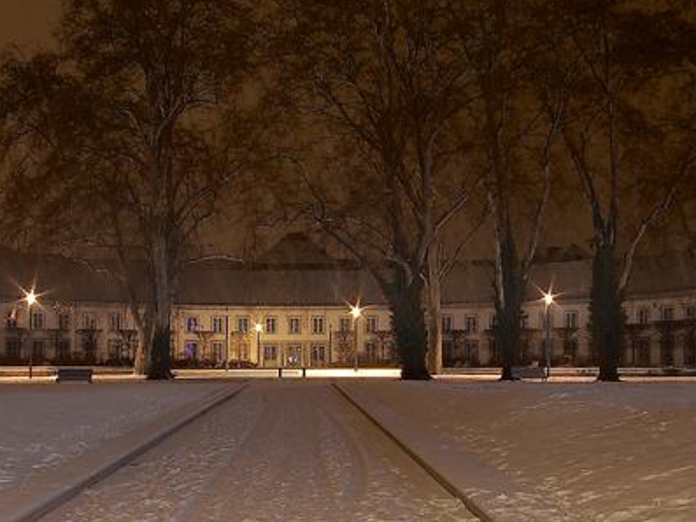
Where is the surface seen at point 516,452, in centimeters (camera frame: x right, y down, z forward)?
(227, 259, 1365)

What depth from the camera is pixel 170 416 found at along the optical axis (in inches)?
853

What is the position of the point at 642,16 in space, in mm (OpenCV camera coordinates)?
(8553, -7107, 29580)

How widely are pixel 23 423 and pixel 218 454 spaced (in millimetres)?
5249

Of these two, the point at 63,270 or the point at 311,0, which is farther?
the point at 63,270

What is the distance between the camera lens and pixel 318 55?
33355 mm

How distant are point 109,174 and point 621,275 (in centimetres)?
1861

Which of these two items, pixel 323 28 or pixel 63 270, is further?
pixel 63 270

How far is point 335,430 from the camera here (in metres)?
18.9

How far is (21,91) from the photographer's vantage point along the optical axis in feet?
114

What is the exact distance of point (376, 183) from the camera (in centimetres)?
3681

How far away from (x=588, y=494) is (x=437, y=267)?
28.8 meters

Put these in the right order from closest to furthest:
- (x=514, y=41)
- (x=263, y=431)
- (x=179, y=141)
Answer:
1. (x=263, y=431)
2. (x=514, y=41)
3. (x=179, y=141)

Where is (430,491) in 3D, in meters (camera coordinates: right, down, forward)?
(0.89, 2.51, 10.98)

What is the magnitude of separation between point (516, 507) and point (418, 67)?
25856 mm

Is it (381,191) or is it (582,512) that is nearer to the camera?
(582,512)

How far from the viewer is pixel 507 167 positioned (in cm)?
3695

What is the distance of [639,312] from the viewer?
74099 millimetres

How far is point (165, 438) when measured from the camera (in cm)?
1739

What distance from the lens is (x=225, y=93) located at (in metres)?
36.3

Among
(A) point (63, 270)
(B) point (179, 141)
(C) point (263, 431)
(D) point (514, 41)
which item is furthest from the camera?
(A) point (63, 270)

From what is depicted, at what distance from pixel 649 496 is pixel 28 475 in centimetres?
705

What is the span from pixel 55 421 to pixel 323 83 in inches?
707
